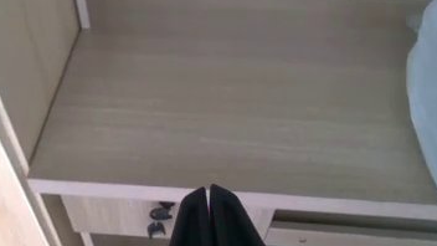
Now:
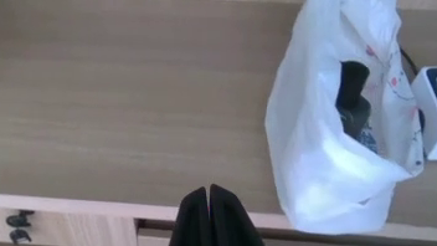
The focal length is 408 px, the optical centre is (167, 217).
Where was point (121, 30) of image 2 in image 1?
[230, 24]
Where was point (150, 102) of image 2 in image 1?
[281, 95]
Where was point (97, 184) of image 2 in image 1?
[251, 176]
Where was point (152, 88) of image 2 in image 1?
[278, 82]
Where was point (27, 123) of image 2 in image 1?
[164, 116]
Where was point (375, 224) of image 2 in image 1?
out of view
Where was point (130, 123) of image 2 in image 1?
[267, 116]
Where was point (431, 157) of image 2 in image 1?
out of view
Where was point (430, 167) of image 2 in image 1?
out of view
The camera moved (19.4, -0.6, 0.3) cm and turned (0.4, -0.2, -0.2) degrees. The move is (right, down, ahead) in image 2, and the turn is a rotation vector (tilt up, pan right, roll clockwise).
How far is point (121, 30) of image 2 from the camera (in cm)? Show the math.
Same point in image 1: (230, 24)
Lens distortion: small
Without the rotation = (230, 24) rotated by (-0.4, 0.2, 0.2) degrees = (232, 28)
Parallax in x = 232 − 121 = 111 px
Pixels from centre = 232 − 167 = 65 px
Depth = (focal length × move right − pixels from centre × move ahead) / parallax = (408 × 19.4 − 65 × 0.3) / 111 = (7915.2 − 19.5) / 111 = 7895.7 / 111 = 71.1 cm
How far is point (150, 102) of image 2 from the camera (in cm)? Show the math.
Same point in image 1: (281, 95)
Lens distortion: small
Without the rotation = (281, 95) rotated by (-0.4, 0.2, 0.2) degrees = (283, 98)
Parallax in x = 283 − 150 = 133 px
Pixels from centre = 283 − 167 = 116 px
Depth = (focal length × move right − pixels from centre × move ahead) / parallax = (408 × 19.4 − 116 × 0.3) / 133 = (7915.2 − 34.8) / 133 = 7880.4 / 133 = 59.3 cm
